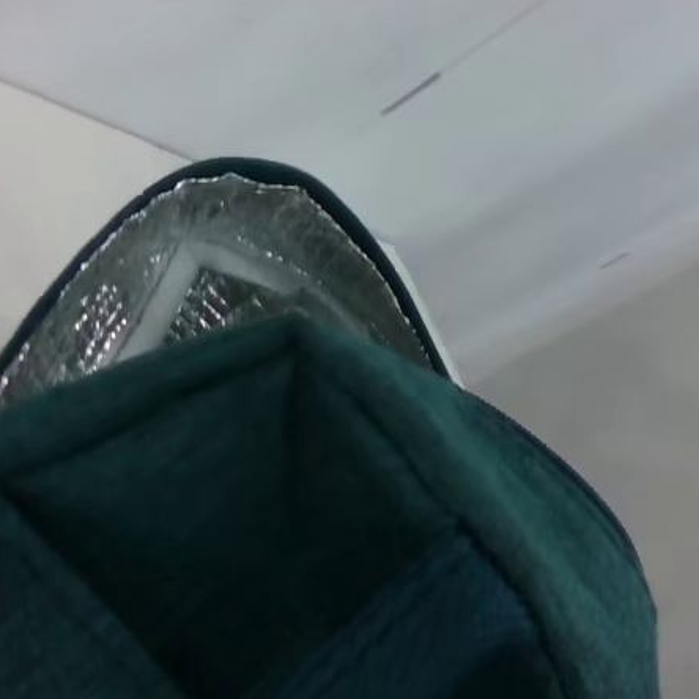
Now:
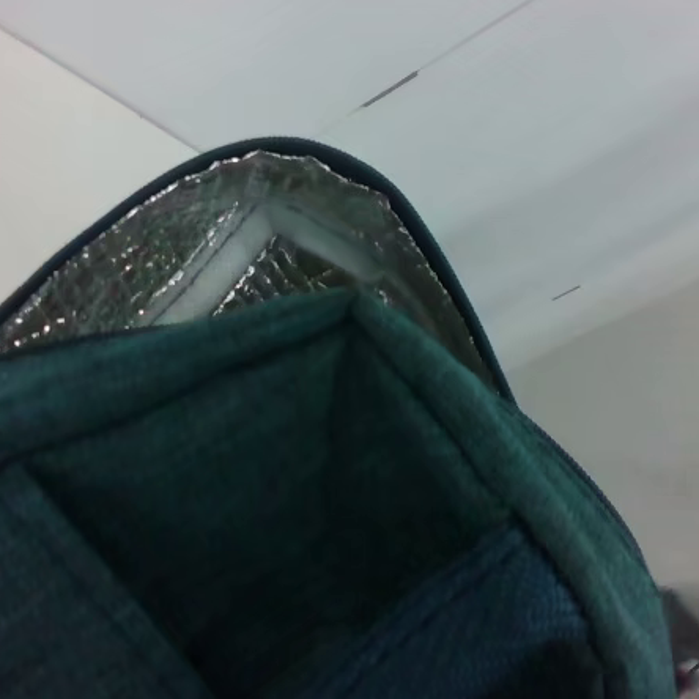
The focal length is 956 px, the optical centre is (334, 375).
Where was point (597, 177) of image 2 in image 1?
[635, 152]
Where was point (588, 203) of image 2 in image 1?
[627, 177]
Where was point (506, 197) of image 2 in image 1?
[540, 179]
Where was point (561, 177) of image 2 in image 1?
[597, 155]
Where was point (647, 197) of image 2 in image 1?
[691, 166]
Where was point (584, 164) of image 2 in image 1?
[621, 141]
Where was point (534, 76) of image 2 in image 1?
[561, 64]
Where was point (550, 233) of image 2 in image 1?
[589, 208]
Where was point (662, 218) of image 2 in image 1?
out of view
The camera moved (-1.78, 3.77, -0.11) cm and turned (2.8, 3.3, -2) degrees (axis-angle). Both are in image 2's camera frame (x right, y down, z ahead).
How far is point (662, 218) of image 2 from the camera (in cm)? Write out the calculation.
In image 1: out of view, so can't triangulate
Estimated depth: about 117.6 cm
